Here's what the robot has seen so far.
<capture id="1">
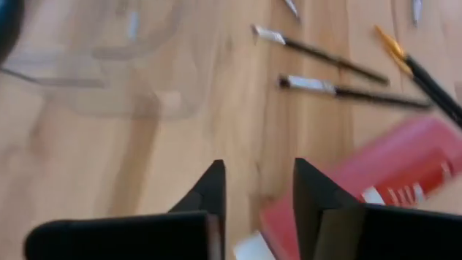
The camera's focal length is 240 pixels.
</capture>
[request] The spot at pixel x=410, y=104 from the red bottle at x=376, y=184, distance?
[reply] Roughly 10.7 cm in a straight line.
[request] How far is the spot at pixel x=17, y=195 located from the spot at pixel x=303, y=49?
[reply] It comes to 30.1 cm.
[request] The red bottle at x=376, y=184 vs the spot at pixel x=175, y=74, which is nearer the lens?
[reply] The red bottle at x=376, y=184 is in front.
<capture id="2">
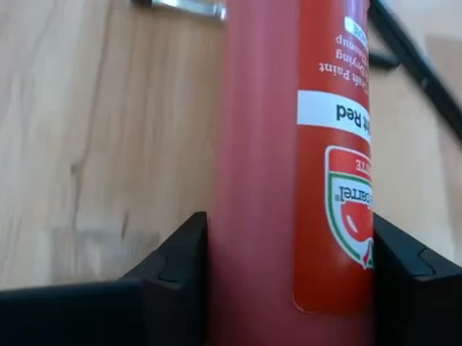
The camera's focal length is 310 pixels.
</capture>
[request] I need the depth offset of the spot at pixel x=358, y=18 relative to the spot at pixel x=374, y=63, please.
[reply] My estimate is -6.6 cm.
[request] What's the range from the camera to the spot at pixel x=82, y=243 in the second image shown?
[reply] The camera is 11.6 cm from the spot at pixel x=82, y=243 in the second image shown.
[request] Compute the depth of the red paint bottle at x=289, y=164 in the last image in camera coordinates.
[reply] That's 7.2 cm.
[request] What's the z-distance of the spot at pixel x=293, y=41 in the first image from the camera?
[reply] I'd estimate 23.9 cm.
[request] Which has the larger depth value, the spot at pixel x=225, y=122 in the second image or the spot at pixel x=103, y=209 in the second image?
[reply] That's the spot at pixel x=103, y=209 in the second image.
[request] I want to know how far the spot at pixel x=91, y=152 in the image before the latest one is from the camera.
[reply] That's 22.1 cm.
